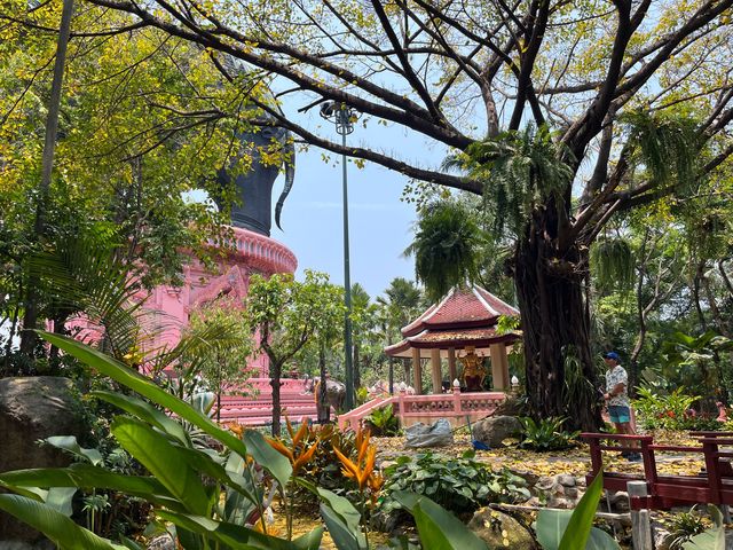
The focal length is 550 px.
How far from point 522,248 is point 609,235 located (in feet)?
8.80

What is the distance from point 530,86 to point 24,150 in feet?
28.7

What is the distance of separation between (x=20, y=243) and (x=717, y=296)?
27925 millimetres

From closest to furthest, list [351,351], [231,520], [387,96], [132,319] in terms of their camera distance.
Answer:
[231,520], [132,319], [387,96], [351,351]

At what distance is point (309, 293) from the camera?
15305mm

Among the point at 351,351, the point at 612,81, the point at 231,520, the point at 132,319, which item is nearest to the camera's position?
the point at 231,520

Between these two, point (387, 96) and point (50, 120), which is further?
point (387, 96)

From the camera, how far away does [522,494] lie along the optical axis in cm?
501

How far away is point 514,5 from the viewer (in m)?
7.82

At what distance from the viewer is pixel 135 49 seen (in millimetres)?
9734

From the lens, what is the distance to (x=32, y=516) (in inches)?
32.6

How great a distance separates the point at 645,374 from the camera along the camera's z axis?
60.7 ft

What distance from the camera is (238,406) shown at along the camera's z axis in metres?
20.1

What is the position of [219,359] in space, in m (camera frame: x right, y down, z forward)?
(-3.92, 2.24, 14.62)

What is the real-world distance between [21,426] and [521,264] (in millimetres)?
7115

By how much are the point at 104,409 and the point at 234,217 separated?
25220mm

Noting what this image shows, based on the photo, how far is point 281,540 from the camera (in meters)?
0.94

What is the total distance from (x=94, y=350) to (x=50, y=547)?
4.54 m

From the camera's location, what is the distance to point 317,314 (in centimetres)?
1512

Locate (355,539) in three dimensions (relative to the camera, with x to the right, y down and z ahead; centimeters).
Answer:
(-2, 49, 103)

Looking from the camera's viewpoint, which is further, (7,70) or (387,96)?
(7,70)

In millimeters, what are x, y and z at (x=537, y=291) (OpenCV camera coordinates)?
(2702, 262, 8656)
